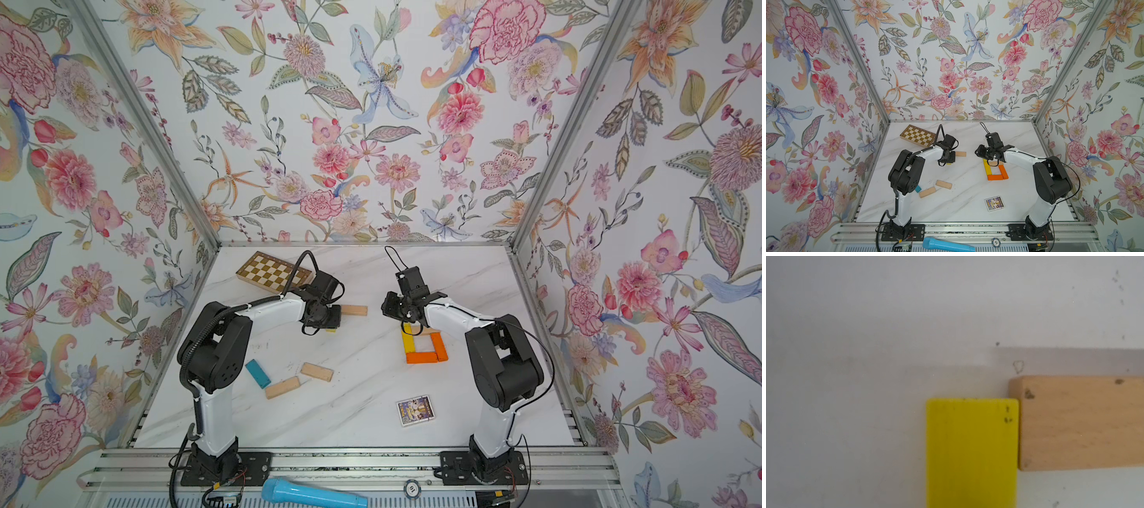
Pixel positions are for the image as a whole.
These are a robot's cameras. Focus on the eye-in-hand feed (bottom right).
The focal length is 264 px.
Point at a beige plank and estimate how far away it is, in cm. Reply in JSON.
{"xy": [1135, 424], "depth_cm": 8.8}
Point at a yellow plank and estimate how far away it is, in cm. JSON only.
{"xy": [970, 475], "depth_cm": 7.9}
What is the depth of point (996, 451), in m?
0.079
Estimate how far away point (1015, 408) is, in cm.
7.9
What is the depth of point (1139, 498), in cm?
10.6
